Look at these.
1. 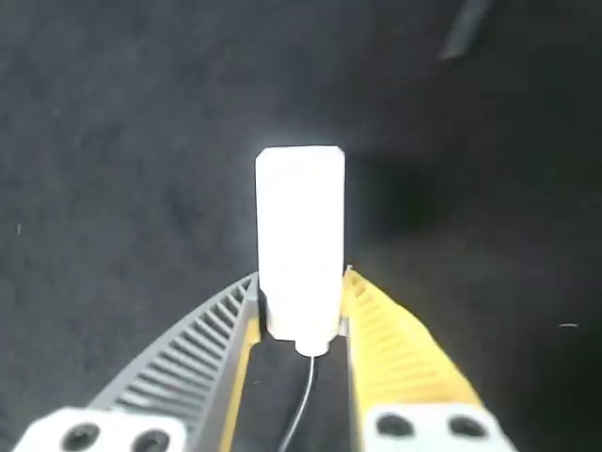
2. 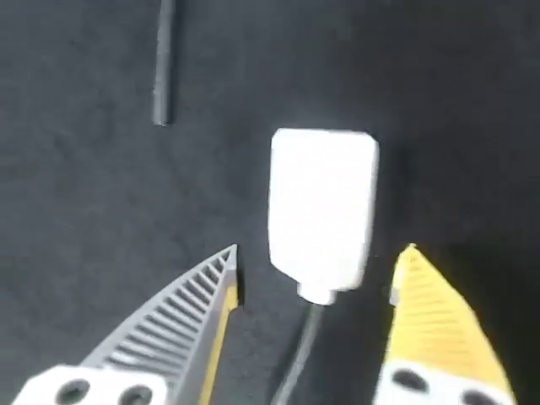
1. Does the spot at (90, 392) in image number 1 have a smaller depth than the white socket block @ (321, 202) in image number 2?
No
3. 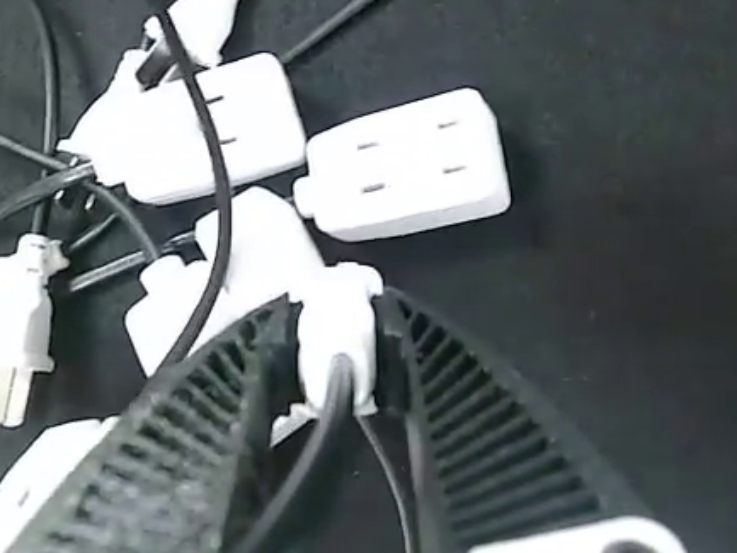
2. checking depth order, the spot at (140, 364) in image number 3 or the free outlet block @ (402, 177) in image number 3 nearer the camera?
The free outlet block @ (402, 177) in image number 3
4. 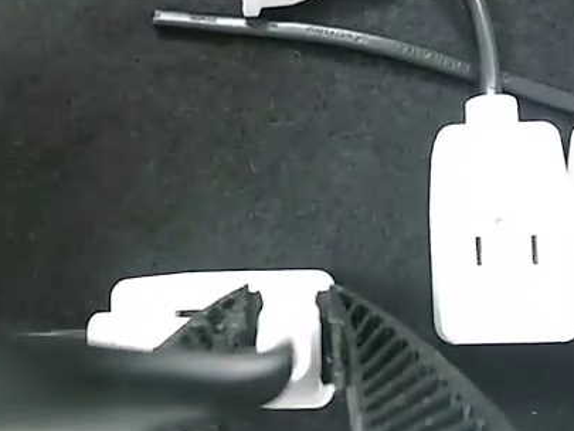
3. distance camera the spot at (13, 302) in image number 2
6.6 inches
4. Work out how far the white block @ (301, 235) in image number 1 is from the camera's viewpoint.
4.4 inches
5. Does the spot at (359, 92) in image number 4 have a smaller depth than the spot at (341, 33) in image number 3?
Yes
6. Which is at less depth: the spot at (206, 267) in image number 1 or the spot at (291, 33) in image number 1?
The spot at (291, 33) in image number 1
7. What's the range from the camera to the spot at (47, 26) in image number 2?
6.0 inches
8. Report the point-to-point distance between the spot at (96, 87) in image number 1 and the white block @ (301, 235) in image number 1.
3.7 inches
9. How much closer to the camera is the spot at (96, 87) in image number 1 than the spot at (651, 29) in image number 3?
2.1 inches
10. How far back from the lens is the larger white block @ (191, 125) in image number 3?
8.0 inches
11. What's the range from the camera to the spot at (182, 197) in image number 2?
6.0 inches
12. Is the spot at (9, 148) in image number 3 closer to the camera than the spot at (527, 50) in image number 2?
No
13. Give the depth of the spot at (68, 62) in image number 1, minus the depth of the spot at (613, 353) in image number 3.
-1.6 inches
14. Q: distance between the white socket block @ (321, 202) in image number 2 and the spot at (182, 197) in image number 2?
2.5 inches
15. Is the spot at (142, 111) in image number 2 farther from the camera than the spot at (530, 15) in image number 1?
Yes
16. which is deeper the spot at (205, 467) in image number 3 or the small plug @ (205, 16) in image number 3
The small plug @ (205, 16) in image number 3
